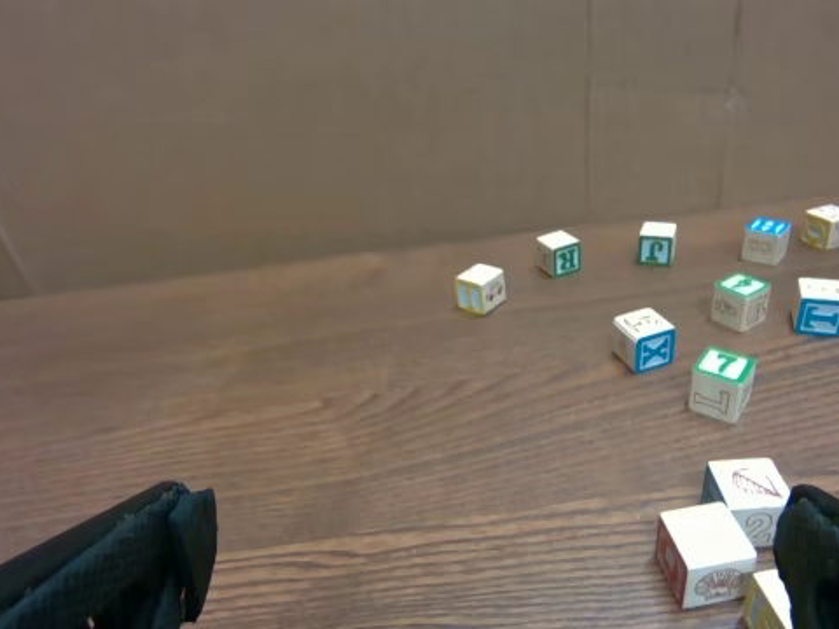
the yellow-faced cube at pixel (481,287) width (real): 39 mm
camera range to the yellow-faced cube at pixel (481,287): 462 mm
